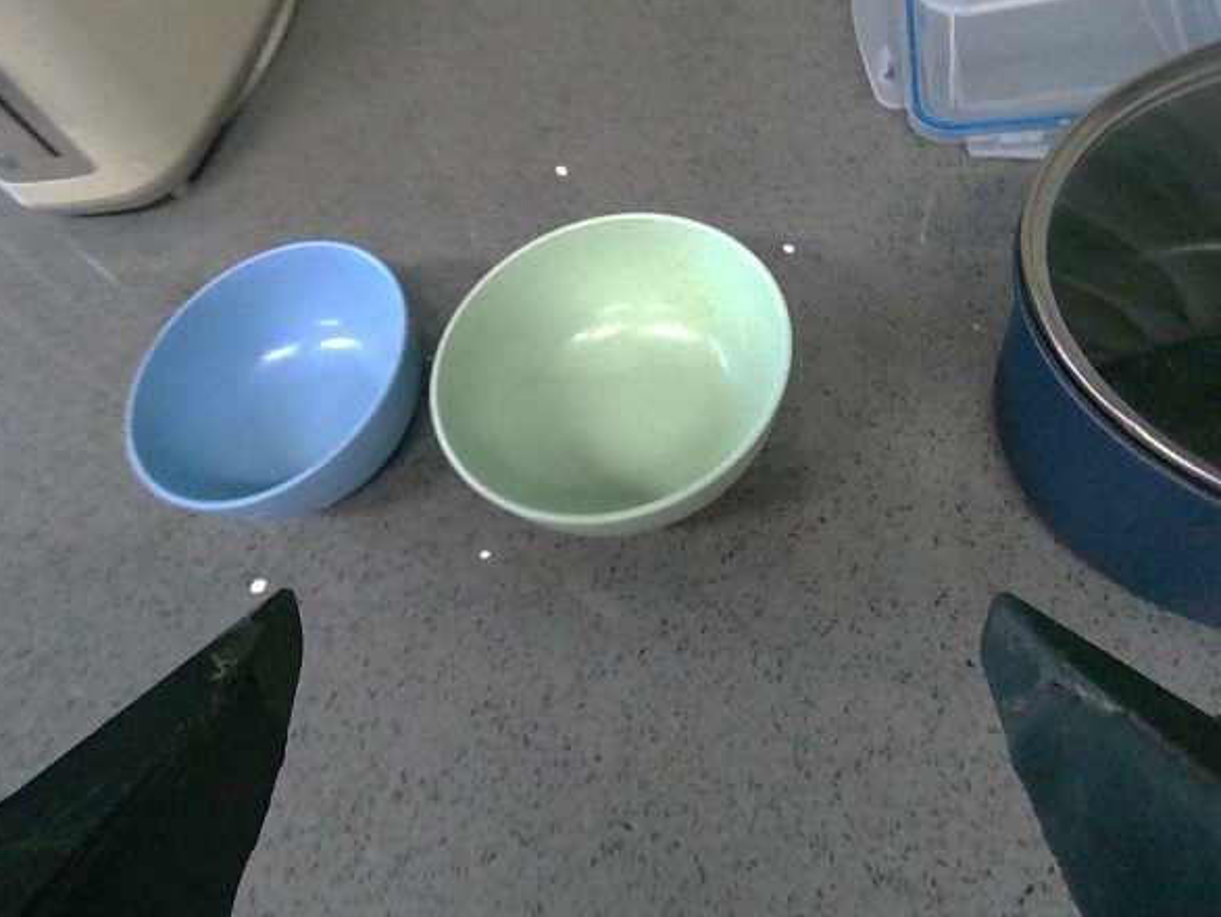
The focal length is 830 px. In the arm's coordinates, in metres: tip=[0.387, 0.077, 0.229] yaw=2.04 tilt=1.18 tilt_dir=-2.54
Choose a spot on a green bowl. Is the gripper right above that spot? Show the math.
Green bowl: pixel (607, 384)
Where the gripper would land: (773, 868)
Gap right in the picture: about -0.041 m
Gap up in the picture: about 0.181 m
Picture right, in the arm's axes = (cos(yaw), sin(yaw)) = (cos(2.04), sin(2.04)) = (-0.452, 0.892)
Picture up, in the arm's axes = (-sin(yaw), cos(yaw)) = (-0.892, -0.452)
Move = gap right * picture right + gap up * picture up = -0.041 * (-0.452, 0.892) + 0.181 * (-0.892, -0.452) = (-0.143, -0.118) m
New position = tip + move = (0.387, 0.077) + (-0.143, -0.118) = (0.244, -0.041) m
Distance to move = sqrt((-0.143)^2 + (-0.118)^2) = 0.185 m
Lined up (within 0.02 m)? 0.185 >= 0.02, so no
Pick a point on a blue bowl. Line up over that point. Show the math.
Blue bowl: pixel (273, 390)
Where the gripper would land: (773, 868)
Gap right in the picture: about -0.203 m
Gap up in the picture: about 0.208 m
Picture right, in the arm's axes = (cos(yaw), sin(yaw)) = (cos(2.04), sin(2.04)) = (-0.452, 0.892)
Picture up, in the arm's axes = (-sin(yaw), cos(yaw)) = (-0.892, -0.452)
Move = gap right * picture right + gap up * picture up = -0.203 * (-0.452, 0.892) + 0.208 * (-0.892, -0.452) = (-0.094, -0.275) m
New position = tip + move = (0.387, 0.077) + (-0.094, -0.275) = (0.293, -0.198) m
Distance to move = sqrt((-0.094)^2 + (-0.275)^2) = 0.291 m
Already lined up (within 0.02 m)? 0.291 >= 0.02, so no
